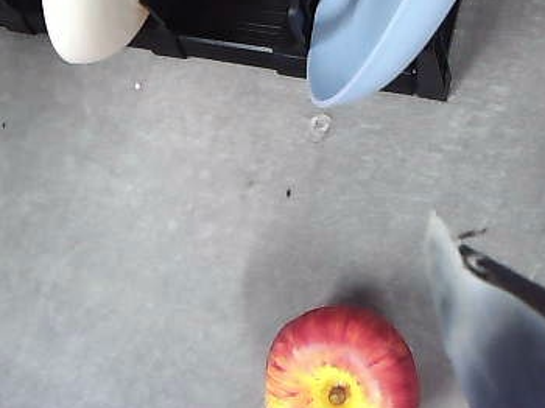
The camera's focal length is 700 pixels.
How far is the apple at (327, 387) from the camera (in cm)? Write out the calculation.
True size ≈ 6.7 cm
Edge pixels: (267, 387), (418, 387)
Size in the image = 418 - 267 = 151 px
Distance = focal length * true size / size in the image = 700 * 6.7 / 151 = 31.1 cm
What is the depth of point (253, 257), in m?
0.406
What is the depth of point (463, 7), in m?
0.403
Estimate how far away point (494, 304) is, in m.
0.109
